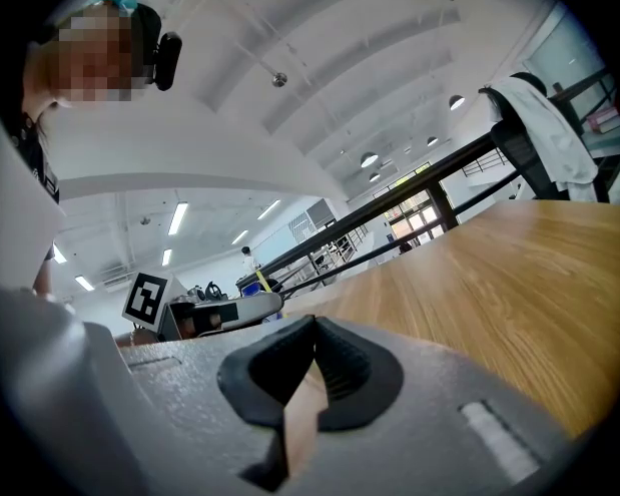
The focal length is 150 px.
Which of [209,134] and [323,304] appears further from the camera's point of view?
[209,134]

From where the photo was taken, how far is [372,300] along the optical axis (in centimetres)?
40.6

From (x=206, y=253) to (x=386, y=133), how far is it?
8.44 meters

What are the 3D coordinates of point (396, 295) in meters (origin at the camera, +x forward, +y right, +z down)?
(0.357, 0.224, 0.124)

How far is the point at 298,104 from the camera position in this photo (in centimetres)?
249.1

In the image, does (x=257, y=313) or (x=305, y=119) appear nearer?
(x=257, y=313)

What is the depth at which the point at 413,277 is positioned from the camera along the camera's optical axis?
1.247ft

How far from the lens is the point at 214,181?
1.59 metres

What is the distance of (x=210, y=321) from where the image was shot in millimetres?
143

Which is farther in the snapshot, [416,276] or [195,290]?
[416,276]

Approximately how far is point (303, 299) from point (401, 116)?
6420 millimetres

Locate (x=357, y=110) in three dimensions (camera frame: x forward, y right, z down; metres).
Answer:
(3.183, 1.304, -3.786)

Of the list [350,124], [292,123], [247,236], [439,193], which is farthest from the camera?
[247,236]

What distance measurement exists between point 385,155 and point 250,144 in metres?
5.56

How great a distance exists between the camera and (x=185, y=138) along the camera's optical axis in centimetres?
124.8

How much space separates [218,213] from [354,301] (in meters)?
5.31

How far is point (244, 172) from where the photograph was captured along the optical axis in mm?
1922

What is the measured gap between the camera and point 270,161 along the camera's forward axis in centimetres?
258.0

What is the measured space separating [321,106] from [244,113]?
70.80 inches

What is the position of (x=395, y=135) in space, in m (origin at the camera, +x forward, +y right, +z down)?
(4.621, 3.357, -4.392)

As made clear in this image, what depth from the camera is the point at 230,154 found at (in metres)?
1.80

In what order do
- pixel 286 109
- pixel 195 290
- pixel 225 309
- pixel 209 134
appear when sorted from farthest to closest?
1. pixel 286 109
2. pixel 209 134
3. pixel 195 290
4. pixel 225 309

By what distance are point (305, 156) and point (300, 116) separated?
4.805 feet
